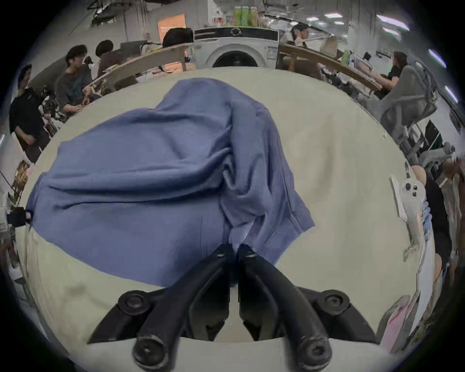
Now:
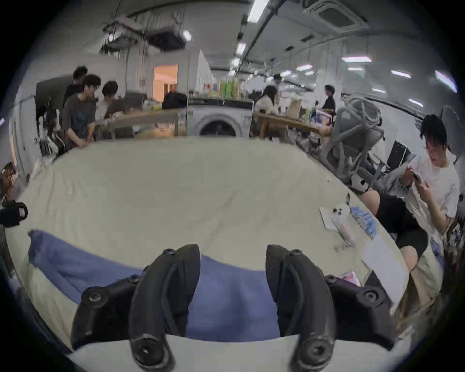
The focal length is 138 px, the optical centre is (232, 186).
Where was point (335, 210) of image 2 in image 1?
[408, 187]
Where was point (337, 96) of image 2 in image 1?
[372, 52]
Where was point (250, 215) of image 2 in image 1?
[292, 175]
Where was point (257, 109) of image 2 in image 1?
[284, 41]
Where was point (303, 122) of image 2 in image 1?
[341, 64]
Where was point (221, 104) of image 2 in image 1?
[237, 34]
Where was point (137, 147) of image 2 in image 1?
[130, 91]
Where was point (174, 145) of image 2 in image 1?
[174, 79]
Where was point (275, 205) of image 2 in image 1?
[334, 159]
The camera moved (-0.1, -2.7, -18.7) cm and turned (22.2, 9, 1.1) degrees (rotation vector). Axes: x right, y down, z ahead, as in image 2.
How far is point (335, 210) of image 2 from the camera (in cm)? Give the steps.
Match in image 1: (408, 187)
Lens distortion: too large to triangulate
Estimated depth ≈ 33.1 cm
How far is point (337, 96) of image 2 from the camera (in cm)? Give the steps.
Match in image 1: (372, 52)
Lens distortion: too large to triangulate
Estimated depth ≈ 393.5 cm
